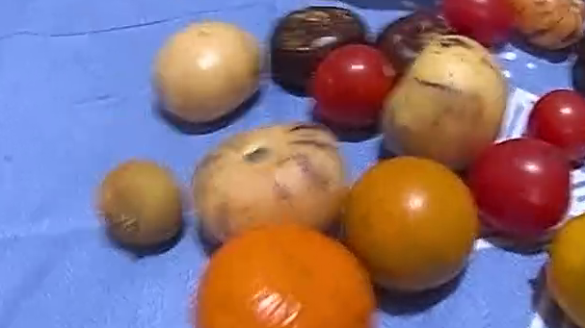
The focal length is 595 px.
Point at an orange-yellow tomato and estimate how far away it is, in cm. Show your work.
Position in the image: (411, 222)
Edge pixels: (370, 167), (454, 279)
Size in the image = √((454 − 370)² + (279 − 167)²) = 140 px
Physical size ≈ 3.9 cm
Depth = focal length × physical size ÷ size in the image = 595 × 3.9 ÷ 140 = 16.6 cm
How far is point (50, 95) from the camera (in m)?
0.24
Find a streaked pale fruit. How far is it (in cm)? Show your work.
Position in the image: (268, 182)
Edge pixels: (193, 193), (345, 170)
Size in the image = √((345 − 193)² + (193 − 170)²) = 154 px
Physical size ≈ 4.4 cm
Depth = focal length × physical size ÷ size in the image = 595 × 4.4 ÷ 154 = 17.0 cm
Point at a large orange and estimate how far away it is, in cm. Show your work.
Position in the image: (285, 317)
Edge pixels: (193, 317), (375, 317)
Size in the image = 375 − 193 = 182 px
Physical size ≈ 4.3 cm
Depth = focal length × physical size ÷ size in the image = 595 × 4.3 ÷ 182 = 14.1 cm
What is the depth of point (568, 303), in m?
0.15
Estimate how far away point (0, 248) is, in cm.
18.1
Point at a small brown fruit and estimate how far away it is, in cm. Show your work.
Position in the image: (141, 203)
Edge pixels: (139, 159), (139, 250)
Size in the image = 250 − 159 = 91 px
Physical size ≈ 2.8 cm
Depth = focal length × physical size ÷ size in the image = 595 × 2.8 ÷ 91 = 18.3 cm
